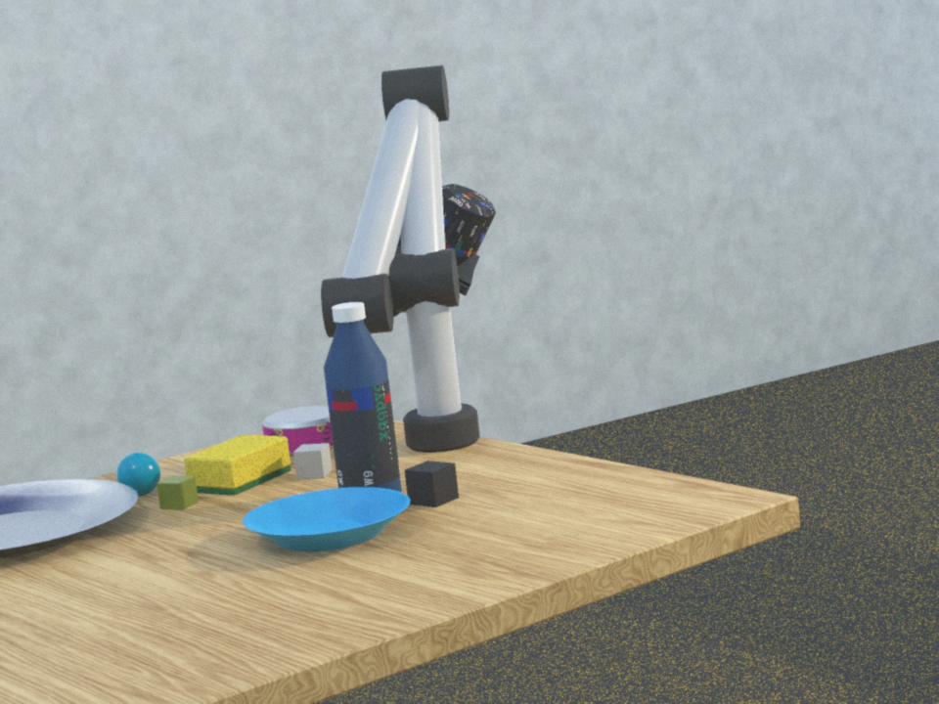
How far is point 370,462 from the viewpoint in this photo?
2.07 meters

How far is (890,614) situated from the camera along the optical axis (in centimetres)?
389.3

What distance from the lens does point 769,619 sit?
3.94 m

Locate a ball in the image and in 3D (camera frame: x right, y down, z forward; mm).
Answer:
(139,472), at (-326, 119, 2169)

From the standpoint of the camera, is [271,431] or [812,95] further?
[812,95]

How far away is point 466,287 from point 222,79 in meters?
2.67

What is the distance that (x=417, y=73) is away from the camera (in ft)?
7.52

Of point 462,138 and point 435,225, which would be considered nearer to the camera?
point 435,225

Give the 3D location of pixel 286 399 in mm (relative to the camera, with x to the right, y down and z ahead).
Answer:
(-426, 110, 5108)

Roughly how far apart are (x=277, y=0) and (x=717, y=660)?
6.553ft

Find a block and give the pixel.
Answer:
(312, 461)

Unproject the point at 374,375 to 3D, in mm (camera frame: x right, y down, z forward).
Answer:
(-89, 22, 2056)

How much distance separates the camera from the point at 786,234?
5788 millimetres

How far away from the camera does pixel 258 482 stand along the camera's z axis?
2.18 metres

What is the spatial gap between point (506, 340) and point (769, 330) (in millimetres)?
810

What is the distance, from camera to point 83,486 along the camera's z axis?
2184 mm

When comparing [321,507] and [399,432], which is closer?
[321,507]

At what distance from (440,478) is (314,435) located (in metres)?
0.29

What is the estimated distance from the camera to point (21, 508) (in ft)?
7.12
